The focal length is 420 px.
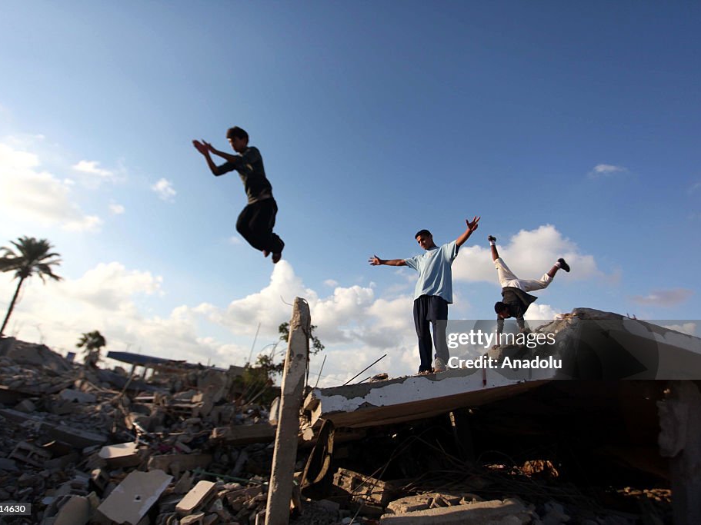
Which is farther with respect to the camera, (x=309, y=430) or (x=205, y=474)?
(x=205, y=474)

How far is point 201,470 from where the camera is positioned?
24.7ft

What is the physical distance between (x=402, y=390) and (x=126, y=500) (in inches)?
170

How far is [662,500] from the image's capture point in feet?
17.6

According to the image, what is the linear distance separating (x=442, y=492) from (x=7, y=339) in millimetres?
21068

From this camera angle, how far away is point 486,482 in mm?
4649

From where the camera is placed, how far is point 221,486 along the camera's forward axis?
224 inches

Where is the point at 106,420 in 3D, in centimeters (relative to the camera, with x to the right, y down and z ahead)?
(-598, 388, 1053)

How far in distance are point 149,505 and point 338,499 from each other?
2.72 meters

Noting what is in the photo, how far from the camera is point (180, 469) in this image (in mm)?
7567

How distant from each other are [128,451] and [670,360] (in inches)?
337

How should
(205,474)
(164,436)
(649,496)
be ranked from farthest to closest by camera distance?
(164,436), (205,474), (649,496)

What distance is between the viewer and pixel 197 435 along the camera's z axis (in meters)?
8.82

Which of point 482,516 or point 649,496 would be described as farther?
point 649,496

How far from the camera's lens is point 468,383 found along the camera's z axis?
3.98m

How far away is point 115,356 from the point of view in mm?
30363

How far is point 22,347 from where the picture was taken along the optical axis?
62.7 ft

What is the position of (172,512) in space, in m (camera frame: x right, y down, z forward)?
(-2.23, 3.14, 5.36)

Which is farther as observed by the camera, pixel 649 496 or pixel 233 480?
pixel 233 480

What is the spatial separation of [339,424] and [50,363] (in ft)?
64.4

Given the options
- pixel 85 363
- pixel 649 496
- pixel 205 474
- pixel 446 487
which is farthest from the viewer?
pixel 85 363

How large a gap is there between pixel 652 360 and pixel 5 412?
11.9 meters

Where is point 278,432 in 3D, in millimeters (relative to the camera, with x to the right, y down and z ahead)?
(-626, 1483, 3697)
